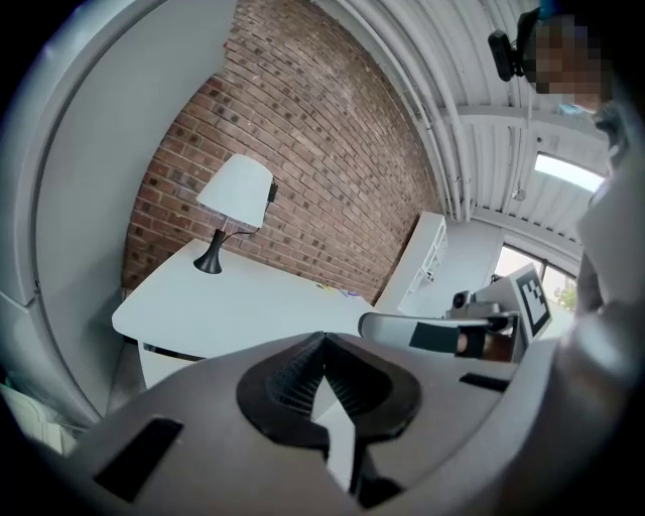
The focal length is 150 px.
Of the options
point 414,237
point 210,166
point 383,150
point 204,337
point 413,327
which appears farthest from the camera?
point 414,237

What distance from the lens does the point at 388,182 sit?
1212mm

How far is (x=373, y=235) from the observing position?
133.0 cm

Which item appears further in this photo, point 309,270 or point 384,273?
point 384,273

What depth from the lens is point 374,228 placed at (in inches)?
51.41

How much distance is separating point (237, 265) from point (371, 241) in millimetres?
1107

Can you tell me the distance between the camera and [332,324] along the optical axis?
0.56 meters

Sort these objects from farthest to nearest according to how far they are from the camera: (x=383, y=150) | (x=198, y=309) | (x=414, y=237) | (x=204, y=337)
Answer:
1. (x=414, y=237)
2. (x=383, y=150)
3. (x=198, y=309)
4. (x=204, y=337)

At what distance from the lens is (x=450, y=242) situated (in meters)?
2.28

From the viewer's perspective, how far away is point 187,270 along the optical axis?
14.47 inches

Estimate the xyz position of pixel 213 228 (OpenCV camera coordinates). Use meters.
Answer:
(-0.529, -0.138, 0.642)

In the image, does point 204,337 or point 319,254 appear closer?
point 204,337

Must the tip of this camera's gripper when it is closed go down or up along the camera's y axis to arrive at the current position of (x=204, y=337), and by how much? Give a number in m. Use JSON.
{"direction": "down", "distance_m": 0.098}

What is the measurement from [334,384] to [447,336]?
9.0cm

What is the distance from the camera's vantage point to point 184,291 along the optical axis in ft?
0.96

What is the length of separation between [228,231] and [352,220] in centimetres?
83.7

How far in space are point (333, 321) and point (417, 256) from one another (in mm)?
1431

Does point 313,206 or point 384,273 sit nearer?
point 313,206

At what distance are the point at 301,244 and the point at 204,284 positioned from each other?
2.128 ft

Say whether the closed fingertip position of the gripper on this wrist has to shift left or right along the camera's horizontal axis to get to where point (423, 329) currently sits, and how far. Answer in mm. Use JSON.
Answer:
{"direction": "right", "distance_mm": 69}

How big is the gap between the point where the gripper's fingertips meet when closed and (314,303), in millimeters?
585

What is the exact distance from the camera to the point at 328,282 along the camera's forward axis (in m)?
1.21

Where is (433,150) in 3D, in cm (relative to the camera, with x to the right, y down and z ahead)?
(132.4, -126.1, 135.2)

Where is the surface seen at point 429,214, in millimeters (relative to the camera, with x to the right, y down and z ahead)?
(1283, -508, 1568)

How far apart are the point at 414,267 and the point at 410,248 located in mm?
236

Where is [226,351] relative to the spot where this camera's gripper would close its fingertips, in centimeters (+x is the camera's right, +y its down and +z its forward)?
(-18.5, 12.2, 11.8)

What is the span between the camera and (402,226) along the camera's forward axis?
5.165ft
